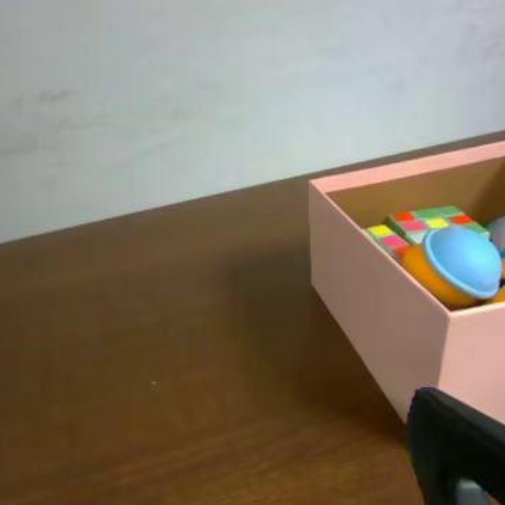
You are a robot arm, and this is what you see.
distance gripper fingertips→the blue ball at (x=460, y=251)? Answer in metres.
0.255 metres.
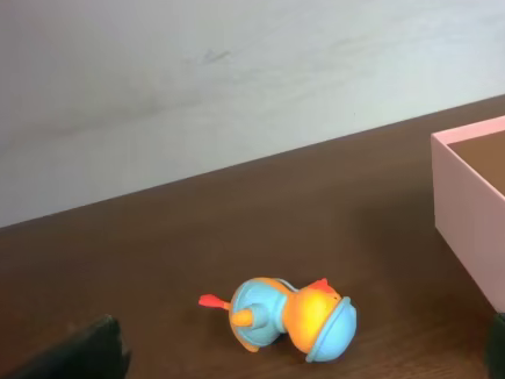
distance gripper fingertips→the blue-orange duck toy? Answer in metres.
0.189 metres.
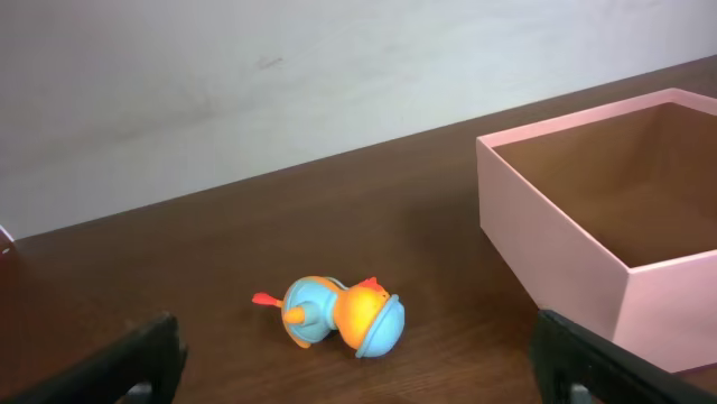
distance gripper fingertips→the blue-orange duck toy? Answer in metres.
0.189 metres.
